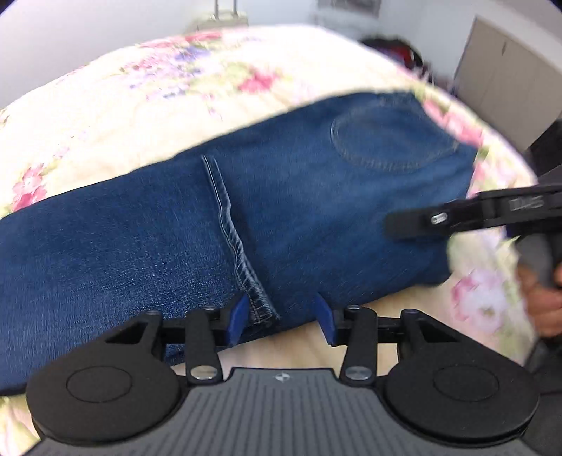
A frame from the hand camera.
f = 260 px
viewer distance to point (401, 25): 2075 millimeters
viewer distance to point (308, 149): 308 millimeters
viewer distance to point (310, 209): 249 millimeters
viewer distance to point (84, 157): 284 millimeters
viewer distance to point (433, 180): 284 millimeters
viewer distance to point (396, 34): 2158 millimeters
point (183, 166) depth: 262 millimeters
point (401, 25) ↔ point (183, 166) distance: 3339 millimeters
